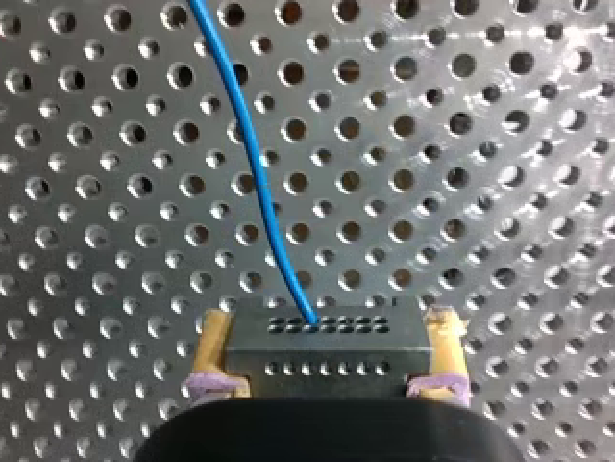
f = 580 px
Tell me the distance between the camera and the surface at (560, 145). Tell me briefly.
Close to 200 millimeters.
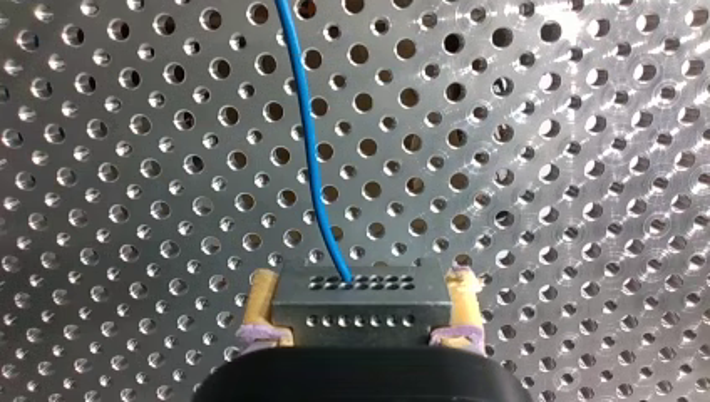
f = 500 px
Tell me the distance between the camera and the surface at (154, 106). Tell me briefly.
Close to 220 millimeters.
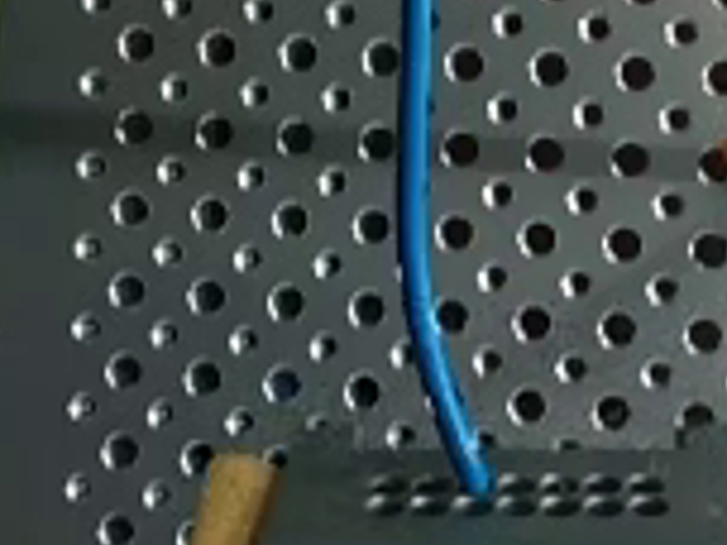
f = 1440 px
Tell me the distance between the camera and the surface at (260, 155). Tell me briefly.
Close to 340 millimeters.
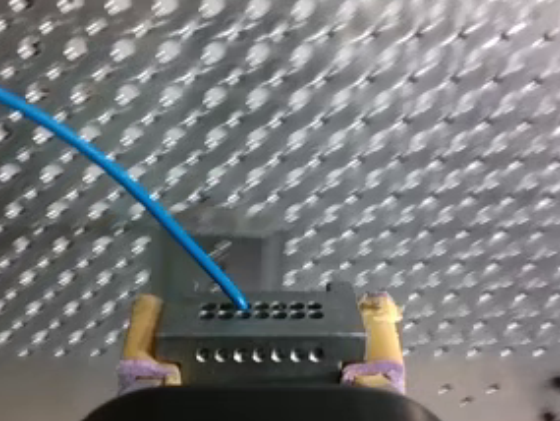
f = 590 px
Tell me the distance between the camera and the surface at (48, 370). Tell me briefly.
Close to 388 millimeters.
